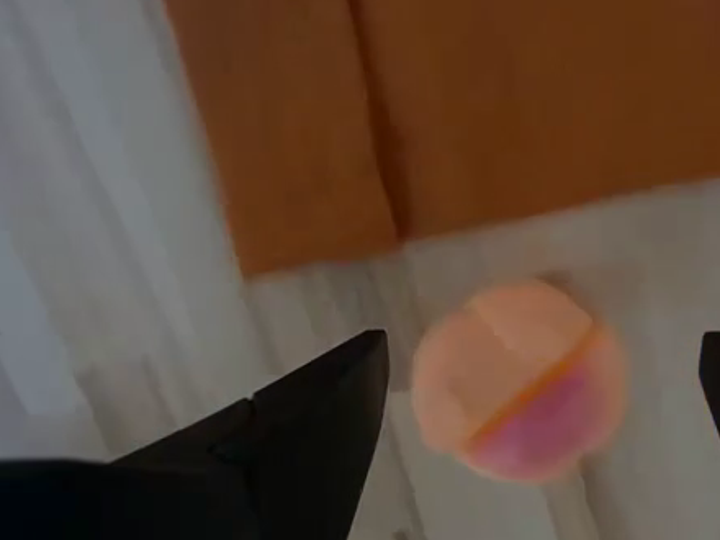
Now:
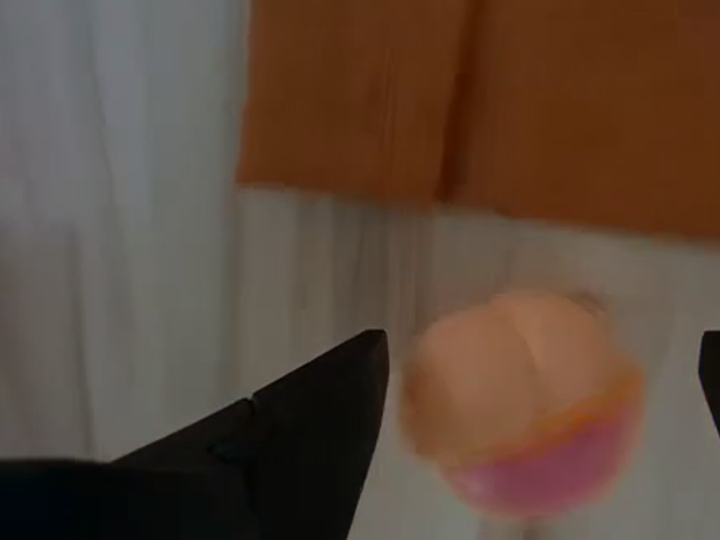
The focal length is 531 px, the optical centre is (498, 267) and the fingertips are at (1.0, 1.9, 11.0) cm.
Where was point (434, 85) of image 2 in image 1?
[362, 148]
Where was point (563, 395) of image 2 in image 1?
[537, 363]
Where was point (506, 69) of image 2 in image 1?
[412, 113]
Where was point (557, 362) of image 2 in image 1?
[523, 339]
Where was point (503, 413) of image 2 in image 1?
[494, 388]
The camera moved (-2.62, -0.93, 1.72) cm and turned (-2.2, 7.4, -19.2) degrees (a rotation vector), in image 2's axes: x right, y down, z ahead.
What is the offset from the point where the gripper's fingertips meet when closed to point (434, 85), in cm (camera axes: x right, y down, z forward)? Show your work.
In image 1: (362, 148)
Lens distortion: small
Without the rotation = (362, 148) rotated by (2.2, -7.4, 19.2) degrees = (339, 70)
Parallax in x = 339 − 434 = -95 px
Pixels from centre = 339 − 498 = -159 px
Depth = (focal length × move right − pixels from centre × move ahead) ÷ parallax = (531 × (-2.62) − (-159) × 1.72) ÷ (-95) = (-1391.22 − (-273.48)) ÷ (-95) = -1117.74 ÷ (-95) = 11.8 cm
Right of the camera = (x − centre x) × depth ÷ focal length = (434 − 498) × 11.8 ÷ 531 = -1.4 cm
Down from the camera = (y − centre y) × depth ÷ focal length = (85 − 267) × 11.8 ÷ 531 = -4.0 cm
From the fingertips = (right, down, depth) − fingertips = (-1.4, -4.0, 11.8) − (1.0, 1.9, 11.0) = (-2.4, -5.9, 0.8) cm
Would closing now pinch that exact spot? no
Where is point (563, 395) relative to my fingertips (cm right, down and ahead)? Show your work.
In image 1: (537, 363)
Lens distortion: small
Without the rotation = (537, 363) rotated by (2.2, -7.4, 19.2) degrees = (439, 339)
Parallax in x = 439 − 563 = -124 px
Pixels from centre = 439 − 498 = -59 px
Depth = (focal length × move right − pixels from centre × move ahead) ÷ parallax = (531 × (-2.62) − (-59) × 1.72) ÷ (-124) = (-1391.22 − (-101.48)) ÷ (-124) = -1289.74 ÷ (-124) = 10.4 cm
Right of the camera = (x − centre x) × depth ÷ focal length = (563 − 498) × 10.4 ÷ 531 = 1.3 cm
Down from the camera = (y − centre y) × depth ÷ focal length = (395 − 267) × 10.4 ÷ 531 = 2.5 cm
From the fingertips = (right, down, depth) − fingertips = (1.3, 2.5, 10.4) − (1.0, 1.9, 11.0) = (0.3, 0.6, -0.6) cm
Would closing now pinch that exact spot? yes
